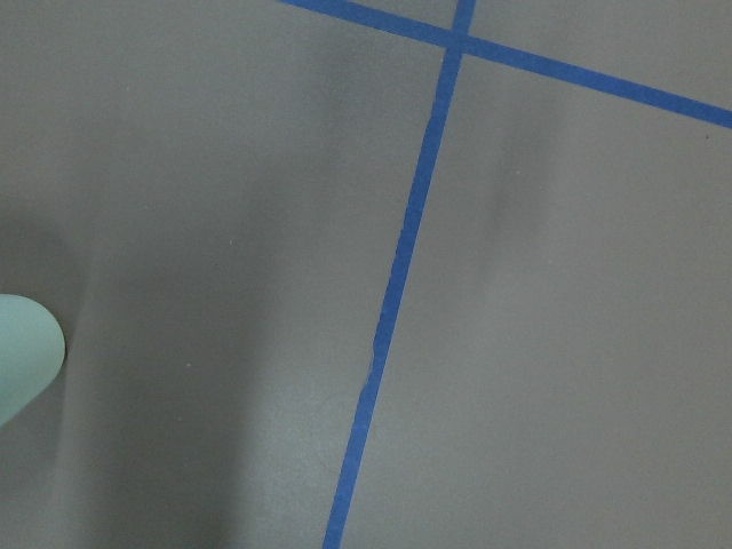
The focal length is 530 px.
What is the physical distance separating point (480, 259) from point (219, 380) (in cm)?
16.8

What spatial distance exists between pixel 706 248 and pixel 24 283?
0.398m

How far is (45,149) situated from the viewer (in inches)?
11.33

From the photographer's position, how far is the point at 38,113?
0.286 meters

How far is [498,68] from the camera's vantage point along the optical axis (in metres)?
0.304

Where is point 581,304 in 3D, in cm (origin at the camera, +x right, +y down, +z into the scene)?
(13.0, 1.9, 31.7)

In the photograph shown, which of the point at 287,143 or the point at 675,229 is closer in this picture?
the point at 287,143

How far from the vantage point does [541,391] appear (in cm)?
31.9

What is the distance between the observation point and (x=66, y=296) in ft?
0.963

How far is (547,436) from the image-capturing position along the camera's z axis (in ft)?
1.056

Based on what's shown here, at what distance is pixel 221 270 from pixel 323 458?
12.5cm

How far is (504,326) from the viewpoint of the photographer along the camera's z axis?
1.032 ft

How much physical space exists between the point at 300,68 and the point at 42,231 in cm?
16.9

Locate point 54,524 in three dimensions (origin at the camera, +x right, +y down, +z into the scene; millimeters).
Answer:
(-179, 145, 302)

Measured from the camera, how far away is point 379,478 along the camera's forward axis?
316 mm

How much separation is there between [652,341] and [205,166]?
0.285 meters

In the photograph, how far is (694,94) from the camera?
1.029 ft

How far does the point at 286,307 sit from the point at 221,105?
118 mm

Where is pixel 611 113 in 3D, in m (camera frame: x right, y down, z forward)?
(0.144, -0.094, 0.311)
